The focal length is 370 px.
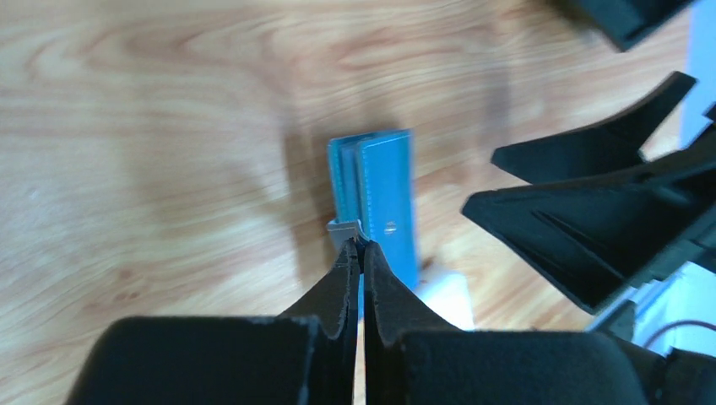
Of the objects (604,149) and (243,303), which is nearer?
(243,303)

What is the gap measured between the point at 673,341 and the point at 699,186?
0.741 metres

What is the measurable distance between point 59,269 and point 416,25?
0.235 meters

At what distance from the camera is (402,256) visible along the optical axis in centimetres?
23.5

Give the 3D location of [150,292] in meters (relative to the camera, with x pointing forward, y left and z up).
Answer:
(0.177, 0.105, -0.042)

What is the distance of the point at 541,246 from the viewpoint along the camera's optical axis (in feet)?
0.642

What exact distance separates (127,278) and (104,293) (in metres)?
0.011

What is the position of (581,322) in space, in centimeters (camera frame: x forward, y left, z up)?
(45.7, -27.4, -14.7)

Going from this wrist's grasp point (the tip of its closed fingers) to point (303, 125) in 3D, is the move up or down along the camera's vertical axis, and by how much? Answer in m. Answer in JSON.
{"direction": "up", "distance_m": 0.063}

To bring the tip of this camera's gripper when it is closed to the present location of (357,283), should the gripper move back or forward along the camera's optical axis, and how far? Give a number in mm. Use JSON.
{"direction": "back", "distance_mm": 48}

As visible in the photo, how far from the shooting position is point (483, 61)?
277 millimetres

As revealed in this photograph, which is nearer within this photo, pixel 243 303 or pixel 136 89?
pixel 136 89

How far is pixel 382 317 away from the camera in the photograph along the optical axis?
3.00 inches

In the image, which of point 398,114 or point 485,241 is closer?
point 398,114

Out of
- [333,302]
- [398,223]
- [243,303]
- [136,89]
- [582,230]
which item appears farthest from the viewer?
[398,223]

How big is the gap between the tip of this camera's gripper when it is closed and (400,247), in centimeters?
8.7

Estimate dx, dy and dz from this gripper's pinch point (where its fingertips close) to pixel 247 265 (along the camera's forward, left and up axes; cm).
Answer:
(5.3, 6.3, -1.6)

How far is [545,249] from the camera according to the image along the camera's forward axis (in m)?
0.195

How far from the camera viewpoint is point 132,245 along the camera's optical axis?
0.170 meters

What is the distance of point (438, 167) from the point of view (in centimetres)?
27.1

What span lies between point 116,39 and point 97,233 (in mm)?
84

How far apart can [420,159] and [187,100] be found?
0.500 ft

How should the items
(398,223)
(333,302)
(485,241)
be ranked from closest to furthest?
(333,302) → (398,223) → (485,241)

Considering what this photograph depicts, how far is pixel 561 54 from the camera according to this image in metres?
0.333

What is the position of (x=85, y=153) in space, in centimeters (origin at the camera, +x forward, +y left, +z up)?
(15.4, 11.9, 2.3)

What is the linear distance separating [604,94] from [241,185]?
0.394 metres

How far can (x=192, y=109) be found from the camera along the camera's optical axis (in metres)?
0.174
